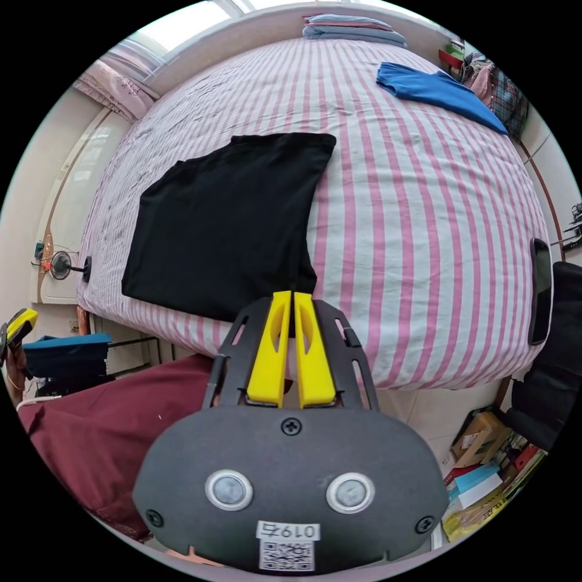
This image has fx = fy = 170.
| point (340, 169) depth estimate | 9 inches |
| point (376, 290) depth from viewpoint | 8 inches |
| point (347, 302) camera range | 8 inches |
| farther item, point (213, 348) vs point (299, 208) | point (213, 348) |
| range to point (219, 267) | 10 inches |
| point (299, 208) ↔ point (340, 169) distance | 4 inches |
